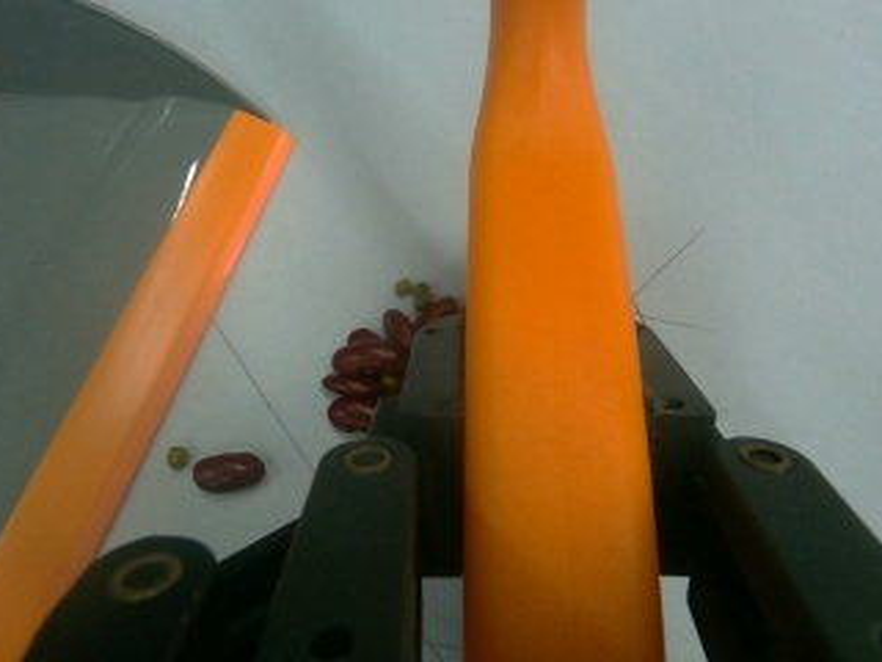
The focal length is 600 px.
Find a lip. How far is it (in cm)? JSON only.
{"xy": [125, 373], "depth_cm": 13.4}
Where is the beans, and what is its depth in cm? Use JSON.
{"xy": [373, 365], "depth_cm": 13.9}
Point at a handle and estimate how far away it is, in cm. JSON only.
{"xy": [555, 277], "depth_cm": 8.2}
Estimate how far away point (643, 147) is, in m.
0.174
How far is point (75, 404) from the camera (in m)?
0.131
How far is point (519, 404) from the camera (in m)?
0.075
